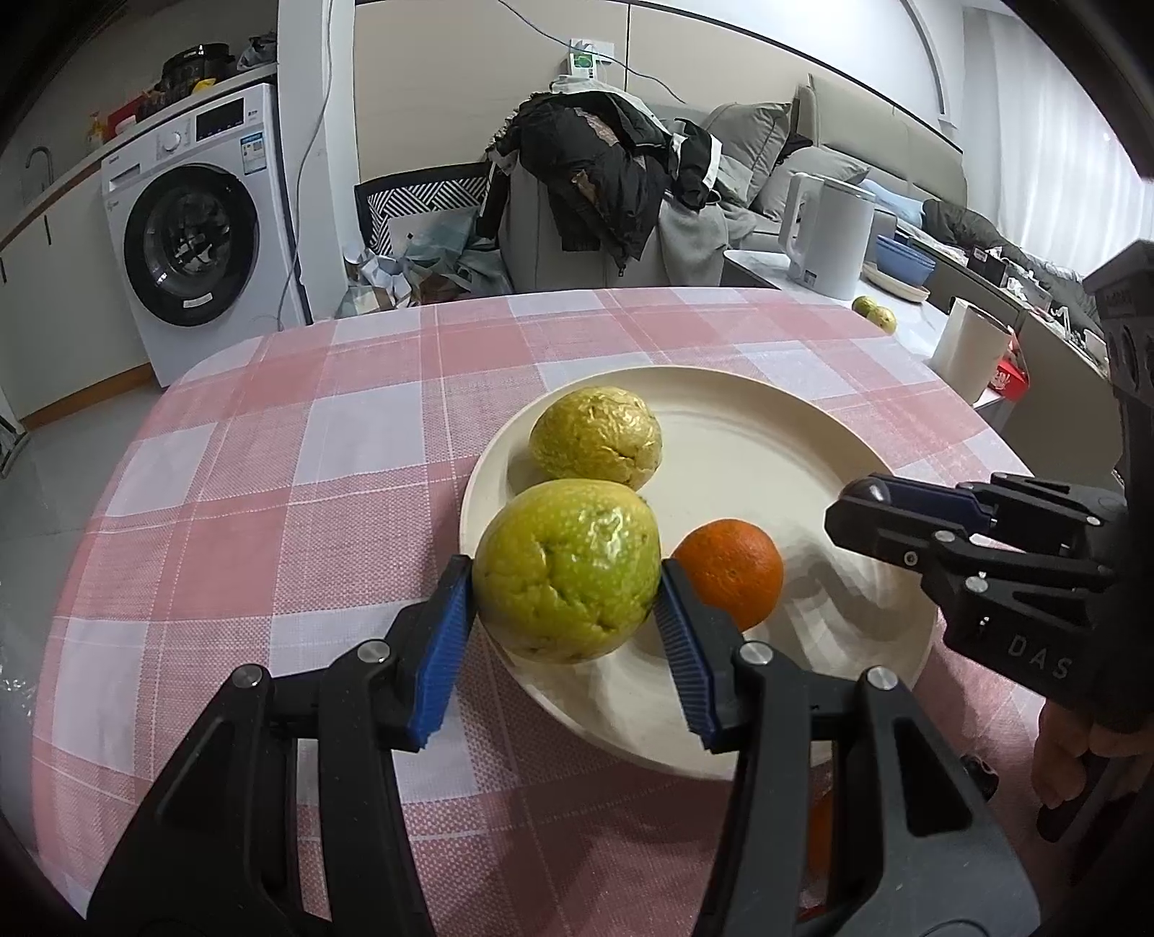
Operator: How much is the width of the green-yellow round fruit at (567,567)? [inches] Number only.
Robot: 1.8
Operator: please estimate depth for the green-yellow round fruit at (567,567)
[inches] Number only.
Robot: 3.8
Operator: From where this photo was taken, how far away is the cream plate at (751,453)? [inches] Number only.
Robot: 8.5
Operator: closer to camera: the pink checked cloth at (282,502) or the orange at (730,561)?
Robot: orange
